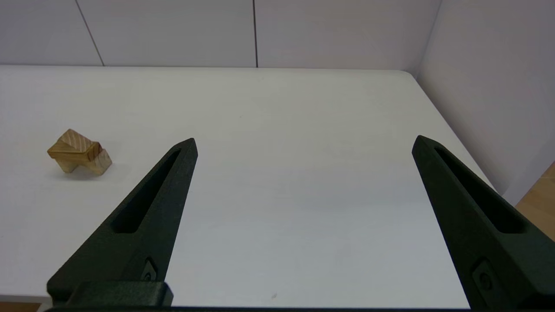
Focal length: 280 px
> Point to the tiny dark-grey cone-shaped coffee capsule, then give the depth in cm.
Not in view.
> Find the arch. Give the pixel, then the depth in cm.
<101, 163>, 39.4 centimetres
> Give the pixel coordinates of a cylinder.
Can't see any cylinder.
